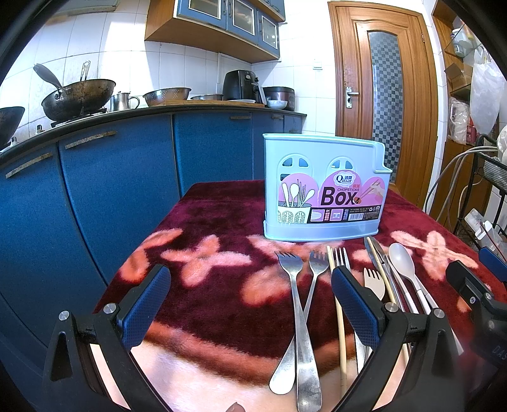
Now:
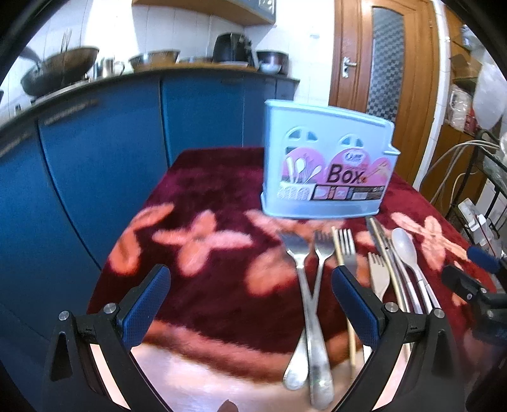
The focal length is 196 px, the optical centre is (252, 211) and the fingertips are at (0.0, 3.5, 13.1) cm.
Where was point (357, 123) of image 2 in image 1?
[346, 146]
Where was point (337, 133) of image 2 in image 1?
[327, 157]
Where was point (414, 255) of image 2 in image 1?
[412, 268]
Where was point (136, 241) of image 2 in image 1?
[145, 257]
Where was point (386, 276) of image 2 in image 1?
[382, 288]
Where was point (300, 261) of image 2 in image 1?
[293, 276]
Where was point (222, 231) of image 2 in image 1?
[224, 252]
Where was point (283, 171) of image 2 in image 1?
[279, 197]
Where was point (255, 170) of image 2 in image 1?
[259, 200]
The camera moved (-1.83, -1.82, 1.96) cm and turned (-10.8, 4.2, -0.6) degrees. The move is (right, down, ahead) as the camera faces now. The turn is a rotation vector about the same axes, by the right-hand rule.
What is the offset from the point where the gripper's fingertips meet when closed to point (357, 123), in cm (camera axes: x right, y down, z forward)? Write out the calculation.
In image 1: (346, 146)
Lens distortion: too large to triangulate
Estimated depth ≈ 17.6 cm
Right of the camera ≈ 11.5 cm
Down from the camera ≈ -9.7 cm
From the fingertips = (right, down, depth) - fingertips = (11.5, -9.7, 17.6) - (0.0, 3.5, 13.1) = (11.5, -13.2, 4.5) cm
Would the fingertips close on that exact spot? no
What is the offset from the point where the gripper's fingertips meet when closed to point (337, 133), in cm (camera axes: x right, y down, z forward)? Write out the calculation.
In image 1: (327, 157)
Lens distortion: too large to triangulate
Estimated depth ≈ 18.5 cm
Right of the camera ≈ 9.1 cm
Down from the camera ≈ -8.5 cm
From the fingertips = (right, down, depth) - fingertips = (9.1, -8.5, 18.5) - (0.0, 3.5, 13.1) = (9.1, -12.0, 5.4) cm
Would the fingertips close on that exact spot? no
